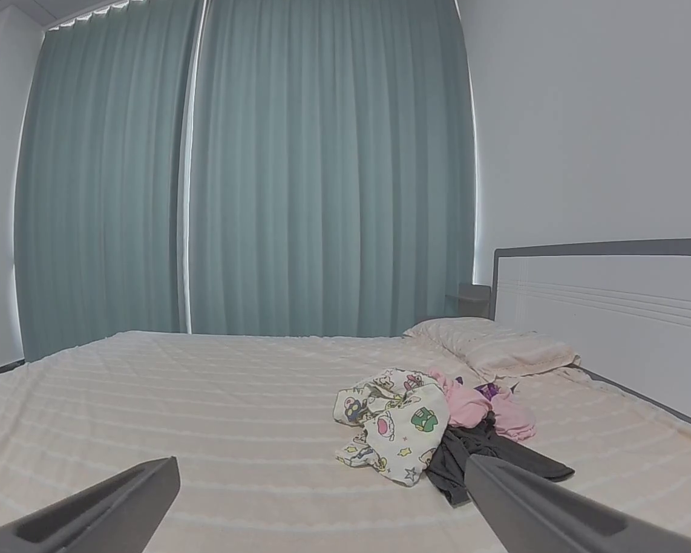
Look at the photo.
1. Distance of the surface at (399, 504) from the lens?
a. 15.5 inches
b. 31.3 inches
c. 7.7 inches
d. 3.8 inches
a.
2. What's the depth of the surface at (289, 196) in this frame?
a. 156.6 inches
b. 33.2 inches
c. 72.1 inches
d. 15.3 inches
c.
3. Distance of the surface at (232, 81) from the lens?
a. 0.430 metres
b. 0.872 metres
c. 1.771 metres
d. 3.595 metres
c.
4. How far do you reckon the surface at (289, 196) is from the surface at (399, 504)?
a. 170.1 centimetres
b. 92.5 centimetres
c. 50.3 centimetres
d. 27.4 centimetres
a.
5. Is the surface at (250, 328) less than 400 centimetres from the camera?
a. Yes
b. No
a.
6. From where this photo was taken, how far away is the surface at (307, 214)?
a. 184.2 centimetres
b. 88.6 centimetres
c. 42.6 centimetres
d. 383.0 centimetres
a.
